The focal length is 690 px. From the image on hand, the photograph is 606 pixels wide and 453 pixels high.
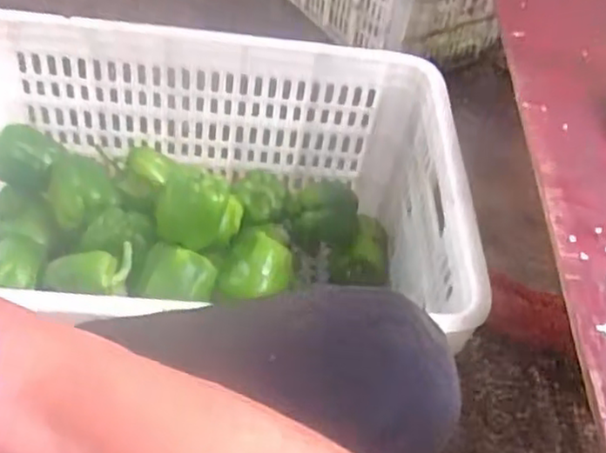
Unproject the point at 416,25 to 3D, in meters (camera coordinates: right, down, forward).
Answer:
(0.205, -0.366, 1.224)

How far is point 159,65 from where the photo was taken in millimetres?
734

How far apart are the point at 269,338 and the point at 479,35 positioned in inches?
41.28

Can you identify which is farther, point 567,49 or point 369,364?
point 567,49

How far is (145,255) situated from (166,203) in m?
0.071

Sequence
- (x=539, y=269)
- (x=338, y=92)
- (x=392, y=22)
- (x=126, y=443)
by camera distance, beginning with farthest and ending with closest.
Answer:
(x=392, y=22)
(x=539, y=269)
(x=338, y=92)
(x=126, y=443)

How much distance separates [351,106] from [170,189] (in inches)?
9.54

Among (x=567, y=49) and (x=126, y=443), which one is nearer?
(x=126, y=443)

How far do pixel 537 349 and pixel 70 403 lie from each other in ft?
2.216

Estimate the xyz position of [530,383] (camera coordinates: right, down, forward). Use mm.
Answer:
(266, 182, 816)

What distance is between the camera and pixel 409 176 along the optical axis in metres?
0.777

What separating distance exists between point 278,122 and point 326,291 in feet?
1.613

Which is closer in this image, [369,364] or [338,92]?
[369,364]

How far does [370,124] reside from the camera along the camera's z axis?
81.1cm

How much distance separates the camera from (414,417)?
322 millimetres

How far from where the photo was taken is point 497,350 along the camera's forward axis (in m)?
0.827

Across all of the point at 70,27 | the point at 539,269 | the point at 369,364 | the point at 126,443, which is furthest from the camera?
the point at 539,269

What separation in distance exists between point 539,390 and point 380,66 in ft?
1.371

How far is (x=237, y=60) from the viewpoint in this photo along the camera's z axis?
743mm

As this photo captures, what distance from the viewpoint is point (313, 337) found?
335 mm

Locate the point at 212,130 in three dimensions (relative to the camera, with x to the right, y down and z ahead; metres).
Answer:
(-0.108, -0.115, 0.808)

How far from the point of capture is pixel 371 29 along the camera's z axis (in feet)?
4.092

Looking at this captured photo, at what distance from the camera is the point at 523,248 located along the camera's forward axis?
0.935 metres
